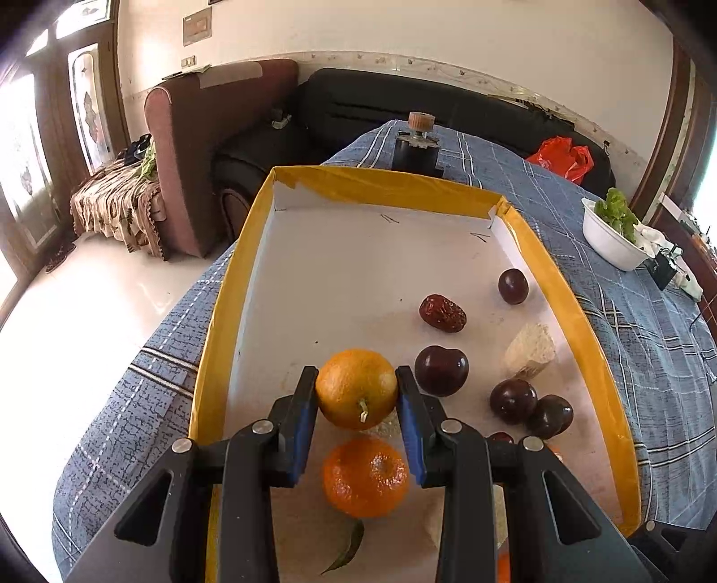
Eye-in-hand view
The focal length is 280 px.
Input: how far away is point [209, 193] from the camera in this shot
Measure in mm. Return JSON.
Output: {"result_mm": 1084}
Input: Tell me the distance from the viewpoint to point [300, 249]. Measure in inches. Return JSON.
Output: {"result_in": 8.2}
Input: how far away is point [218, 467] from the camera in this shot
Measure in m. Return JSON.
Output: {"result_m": 0.063}
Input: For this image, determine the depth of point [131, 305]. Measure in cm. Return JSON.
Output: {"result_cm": 104.8}
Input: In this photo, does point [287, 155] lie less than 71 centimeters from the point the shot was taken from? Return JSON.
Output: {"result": false}
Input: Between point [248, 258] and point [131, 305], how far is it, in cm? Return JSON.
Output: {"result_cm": 138.6}
